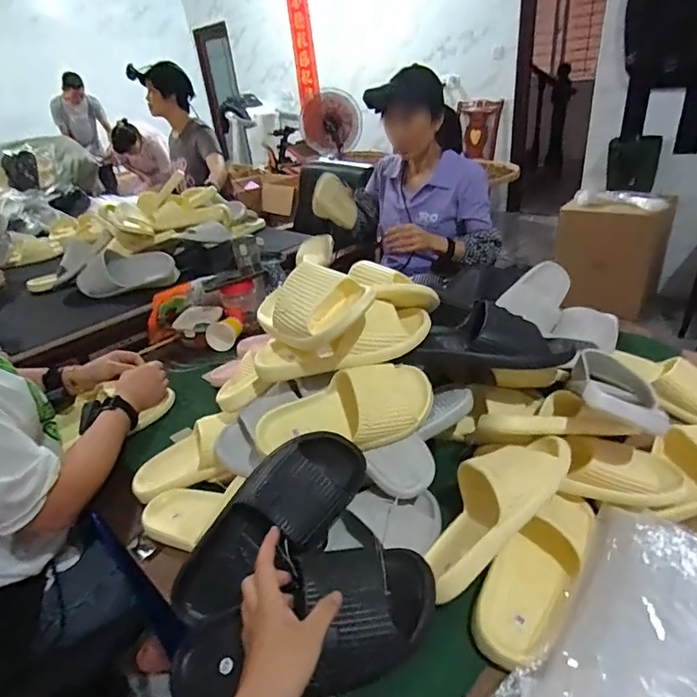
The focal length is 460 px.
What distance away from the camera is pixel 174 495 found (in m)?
0.669

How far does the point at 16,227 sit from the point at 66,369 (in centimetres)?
113.1

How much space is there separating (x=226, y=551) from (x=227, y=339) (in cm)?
63.1

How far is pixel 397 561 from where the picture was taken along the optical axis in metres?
0.504

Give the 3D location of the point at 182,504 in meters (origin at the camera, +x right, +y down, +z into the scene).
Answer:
(-0.235, 0.221, 0.657)

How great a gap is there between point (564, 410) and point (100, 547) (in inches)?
31.10

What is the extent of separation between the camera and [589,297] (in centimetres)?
204.3

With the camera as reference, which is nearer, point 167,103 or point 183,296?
point 183,296

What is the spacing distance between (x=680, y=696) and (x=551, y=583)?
0.133 meters

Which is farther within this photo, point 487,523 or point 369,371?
point 369,371

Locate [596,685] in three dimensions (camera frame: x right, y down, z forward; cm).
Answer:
(21.9, 29.8, 41.1)

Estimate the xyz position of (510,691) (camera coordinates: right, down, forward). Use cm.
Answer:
(15.1, 31.9, 43.1)

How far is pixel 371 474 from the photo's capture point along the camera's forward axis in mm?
564

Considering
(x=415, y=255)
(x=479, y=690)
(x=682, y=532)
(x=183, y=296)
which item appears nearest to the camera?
(x=479, y=690)

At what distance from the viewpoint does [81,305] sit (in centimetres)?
124.8

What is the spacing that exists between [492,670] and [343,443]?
0.276 metres

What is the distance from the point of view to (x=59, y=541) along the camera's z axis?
2.432ft

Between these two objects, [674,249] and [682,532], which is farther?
[674,249]

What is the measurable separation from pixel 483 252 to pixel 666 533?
916 mm

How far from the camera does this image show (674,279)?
2.109 meters

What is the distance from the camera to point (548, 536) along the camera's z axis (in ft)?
1.757

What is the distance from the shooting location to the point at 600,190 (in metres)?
1.995

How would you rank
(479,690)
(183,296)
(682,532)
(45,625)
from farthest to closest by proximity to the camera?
(183,296), (45,625), (682,532), (479,690)
